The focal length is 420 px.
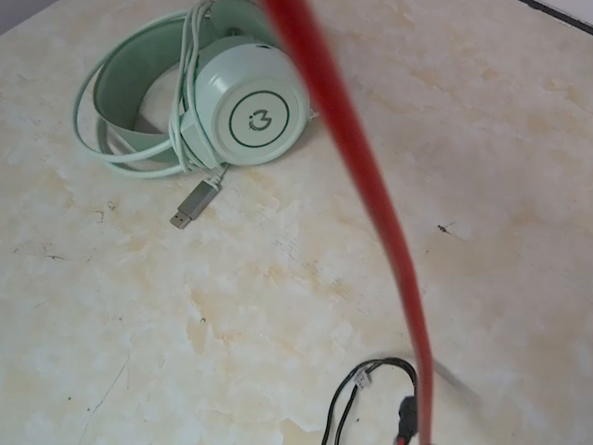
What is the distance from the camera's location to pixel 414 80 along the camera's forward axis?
0.43 metres

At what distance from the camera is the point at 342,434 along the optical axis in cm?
28.6

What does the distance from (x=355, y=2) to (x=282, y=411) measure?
1.392 ft

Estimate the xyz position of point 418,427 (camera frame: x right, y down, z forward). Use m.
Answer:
(0.085, 0.133, 0.278)

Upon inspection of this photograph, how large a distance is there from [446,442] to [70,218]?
0.36 m

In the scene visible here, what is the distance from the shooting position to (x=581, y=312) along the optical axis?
290 mm

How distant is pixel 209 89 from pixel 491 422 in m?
0.30

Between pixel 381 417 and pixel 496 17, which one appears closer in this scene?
pixel 381 417

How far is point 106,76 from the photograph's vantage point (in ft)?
1.40

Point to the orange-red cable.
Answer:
(314, 65)

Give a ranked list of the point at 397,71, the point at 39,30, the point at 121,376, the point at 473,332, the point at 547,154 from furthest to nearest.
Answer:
the point at 39,30 > the point at 397,71 > the point at 547,154 > the point at 121,376 > the point at 473,332

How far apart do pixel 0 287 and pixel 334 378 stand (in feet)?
0.94

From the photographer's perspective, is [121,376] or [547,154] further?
[547,154]

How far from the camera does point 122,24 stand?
534 millimetres

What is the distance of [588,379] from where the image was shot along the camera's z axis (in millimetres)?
268

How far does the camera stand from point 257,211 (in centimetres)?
38.3

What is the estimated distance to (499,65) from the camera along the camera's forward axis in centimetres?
41.6

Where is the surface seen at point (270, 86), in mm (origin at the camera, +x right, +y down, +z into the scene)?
(-18, -100, 343)
